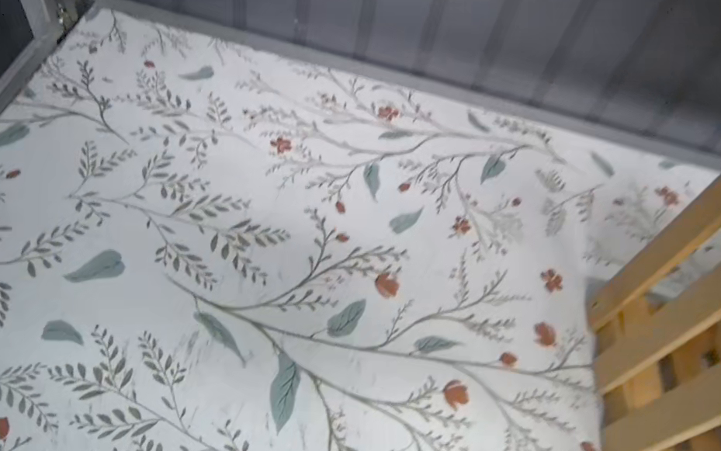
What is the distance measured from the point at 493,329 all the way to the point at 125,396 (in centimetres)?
21.5

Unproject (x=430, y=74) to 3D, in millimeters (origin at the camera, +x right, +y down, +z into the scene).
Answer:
(66, -133, 478)

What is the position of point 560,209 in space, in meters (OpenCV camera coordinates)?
(0.153, -0.012, 0.394)

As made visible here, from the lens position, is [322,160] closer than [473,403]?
No

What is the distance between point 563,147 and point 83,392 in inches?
14.77

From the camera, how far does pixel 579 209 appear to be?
15.63 inches

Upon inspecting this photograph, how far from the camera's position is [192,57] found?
41.4 centimetres

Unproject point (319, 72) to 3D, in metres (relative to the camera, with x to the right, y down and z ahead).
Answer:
(-0.034, -0.120, 0.430)

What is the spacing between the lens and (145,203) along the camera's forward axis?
0.339 m

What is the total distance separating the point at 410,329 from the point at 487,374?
52mm

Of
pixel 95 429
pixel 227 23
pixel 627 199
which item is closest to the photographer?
pixel 95 429

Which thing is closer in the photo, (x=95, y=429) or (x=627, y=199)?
(x=95, y=429)

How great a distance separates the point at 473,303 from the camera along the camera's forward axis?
0.341 metres

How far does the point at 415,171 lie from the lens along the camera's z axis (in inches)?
15.37

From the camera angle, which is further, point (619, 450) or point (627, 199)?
point (627, 199)

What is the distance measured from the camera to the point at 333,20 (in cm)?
45.1

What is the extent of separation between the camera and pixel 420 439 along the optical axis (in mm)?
291

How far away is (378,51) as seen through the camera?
0.468 meters

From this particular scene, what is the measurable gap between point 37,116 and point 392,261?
261 millimetres

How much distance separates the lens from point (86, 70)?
38.9cm

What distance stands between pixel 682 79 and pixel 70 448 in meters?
0.503

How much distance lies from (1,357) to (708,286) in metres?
0.351

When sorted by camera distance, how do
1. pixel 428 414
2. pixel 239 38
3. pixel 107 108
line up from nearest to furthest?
pixel 428 414, pixel 107 108, pixel 239 38
